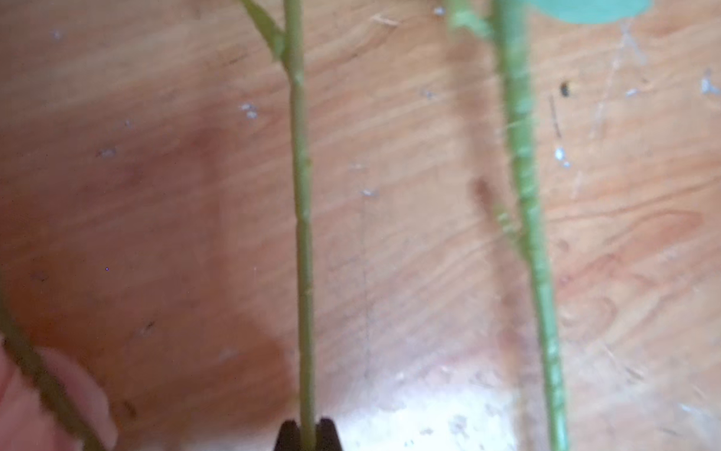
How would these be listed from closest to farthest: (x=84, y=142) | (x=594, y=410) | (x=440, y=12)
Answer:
(x=84, y=142) → (x=440, y=12) → (x=594, y=410)

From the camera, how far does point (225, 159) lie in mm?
99

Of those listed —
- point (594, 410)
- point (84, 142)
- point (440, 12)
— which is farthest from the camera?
point (594, 410)

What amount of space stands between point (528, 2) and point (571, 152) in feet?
0.136

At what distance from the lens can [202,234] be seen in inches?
3.90

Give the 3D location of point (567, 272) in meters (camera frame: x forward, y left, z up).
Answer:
(0.126, -0.059, -0.013)

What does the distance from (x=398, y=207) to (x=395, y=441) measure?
61 mm

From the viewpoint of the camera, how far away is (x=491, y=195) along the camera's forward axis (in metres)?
0.119

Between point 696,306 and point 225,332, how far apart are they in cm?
14.1

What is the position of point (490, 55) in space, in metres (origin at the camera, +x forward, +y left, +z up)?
(0.116, -0.035, 0.044)

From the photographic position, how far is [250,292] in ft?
0.339

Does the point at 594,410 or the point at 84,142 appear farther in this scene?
the point at 594,410

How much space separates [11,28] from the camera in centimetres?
8.4

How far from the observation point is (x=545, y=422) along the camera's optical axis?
128 mm

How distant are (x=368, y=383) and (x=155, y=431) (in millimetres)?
58

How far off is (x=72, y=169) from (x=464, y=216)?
4.12 inches

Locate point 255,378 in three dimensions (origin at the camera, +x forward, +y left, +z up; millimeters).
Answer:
(105, 29, -38)

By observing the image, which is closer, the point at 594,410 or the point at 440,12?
the point at 440,12

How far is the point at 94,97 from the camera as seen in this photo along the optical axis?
9.0cm

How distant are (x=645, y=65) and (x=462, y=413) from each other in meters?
0.109

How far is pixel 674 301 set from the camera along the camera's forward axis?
136 millimetres

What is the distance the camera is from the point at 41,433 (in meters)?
0.069

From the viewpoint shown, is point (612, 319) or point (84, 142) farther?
point (612, 319)
